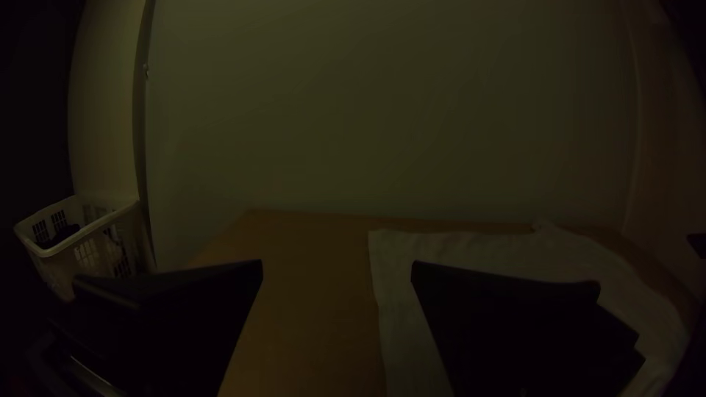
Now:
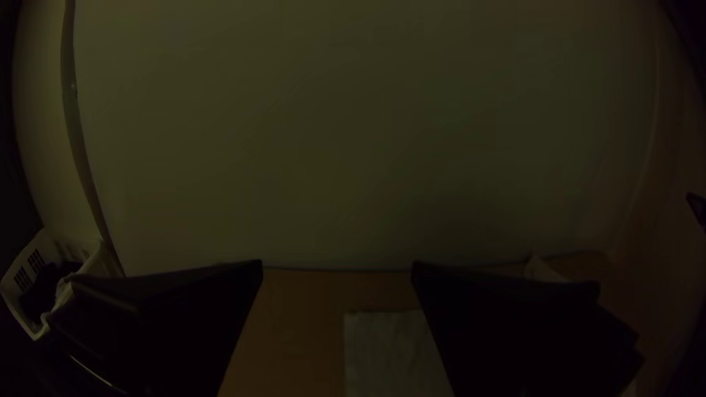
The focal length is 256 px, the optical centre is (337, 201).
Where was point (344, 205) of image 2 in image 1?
[368, 144]
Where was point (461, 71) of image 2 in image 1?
[449, 46]
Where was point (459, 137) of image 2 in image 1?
[453, 93]
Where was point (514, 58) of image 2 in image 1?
[488, 38]
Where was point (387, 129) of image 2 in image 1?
[398, 84]
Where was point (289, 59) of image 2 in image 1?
[330, 36]
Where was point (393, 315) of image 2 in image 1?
[413, 234]
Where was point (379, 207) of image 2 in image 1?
[396, 148]
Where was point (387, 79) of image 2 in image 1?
[396, 50]
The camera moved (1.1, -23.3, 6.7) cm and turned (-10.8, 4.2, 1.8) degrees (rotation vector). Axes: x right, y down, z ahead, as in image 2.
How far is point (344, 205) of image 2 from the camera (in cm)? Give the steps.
In image 1: (368, 144)
Lens distortion: small
With the camera's turn undone = (368, 144) rotated by (10.8, -4.2, -1.8) degrees = (348, 90)
Parallax in y = 90 - 205 = -115 px
Pixels from centre = 90 - 201 = -111 px
Depth = (focal length × move down - pixels from centre × move ahead) / parallax = (256 × (-23.3) - (-111) × 6.7) / (-115) = (-5964.8 - (-743.7)) / (-115) = -5221.1 / (-115) = 45.4 cm
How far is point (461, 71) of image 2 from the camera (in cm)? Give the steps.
In image 1: (449, 46)
Lens distortion: too large to triangulate
Depth by eye ≈ 33.5 cm
